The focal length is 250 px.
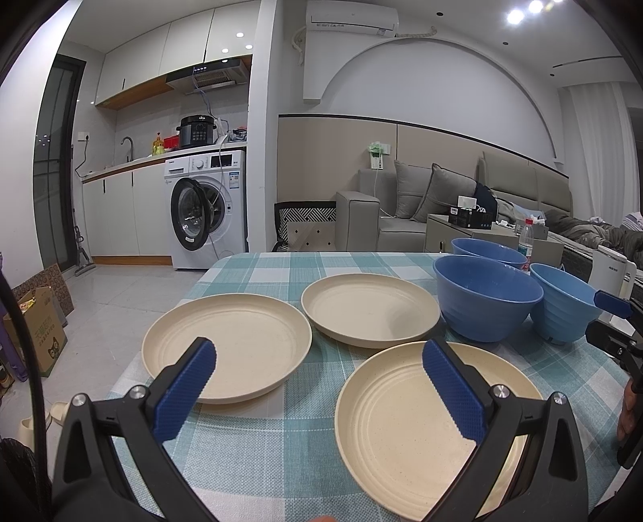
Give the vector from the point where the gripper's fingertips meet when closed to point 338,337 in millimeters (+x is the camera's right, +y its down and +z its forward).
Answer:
(22, 45, 137)

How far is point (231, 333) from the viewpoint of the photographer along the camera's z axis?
289 millimetres

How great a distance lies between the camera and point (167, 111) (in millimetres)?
1735

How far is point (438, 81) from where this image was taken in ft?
5.546

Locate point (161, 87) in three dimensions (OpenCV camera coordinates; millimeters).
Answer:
(-1500, -1702, 1502)

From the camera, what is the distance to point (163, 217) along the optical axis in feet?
5.308

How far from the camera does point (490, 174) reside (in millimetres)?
1852

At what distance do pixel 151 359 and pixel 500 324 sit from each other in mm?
391

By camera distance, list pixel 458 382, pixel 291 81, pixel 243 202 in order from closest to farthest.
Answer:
pixel 458 382 → pixel 243 202 → pixel 291 81

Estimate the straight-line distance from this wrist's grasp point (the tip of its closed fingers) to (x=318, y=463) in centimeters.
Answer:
11.1

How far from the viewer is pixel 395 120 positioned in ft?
6.096

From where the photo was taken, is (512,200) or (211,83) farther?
(512,200)

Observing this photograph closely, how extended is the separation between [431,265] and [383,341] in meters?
0.384

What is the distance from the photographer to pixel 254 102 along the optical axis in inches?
52.22

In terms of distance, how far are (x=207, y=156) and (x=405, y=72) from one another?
192.6 centimetres

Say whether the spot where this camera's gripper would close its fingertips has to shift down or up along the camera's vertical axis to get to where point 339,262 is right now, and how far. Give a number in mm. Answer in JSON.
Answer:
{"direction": "up", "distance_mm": 45}

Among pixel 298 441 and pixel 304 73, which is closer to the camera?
pixel 298 441

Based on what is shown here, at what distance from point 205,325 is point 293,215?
1.888 metres

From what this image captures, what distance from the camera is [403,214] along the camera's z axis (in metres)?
1.820

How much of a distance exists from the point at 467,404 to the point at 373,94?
7.797 feet

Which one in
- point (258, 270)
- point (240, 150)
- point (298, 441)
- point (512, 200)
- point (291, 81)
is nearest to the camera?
point (298, 441)

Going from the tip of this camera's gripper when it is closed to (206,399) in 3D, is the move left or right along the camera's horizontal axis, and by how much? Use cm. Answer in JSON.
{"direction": "left", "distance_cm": 9.1}

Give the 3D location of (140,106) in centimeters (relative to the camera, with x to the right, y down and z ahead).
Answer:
(-190.4, -170.8, 166.4)

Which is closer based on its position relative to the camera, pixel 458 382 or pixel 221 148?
pixel 458 382

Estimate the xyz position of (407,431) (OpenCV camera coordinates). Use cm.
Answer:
(7.1, 13.3, 15.8)

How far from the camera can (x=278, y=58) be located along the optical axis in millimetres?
1409

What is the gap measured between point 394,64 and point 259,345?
2.546 meters
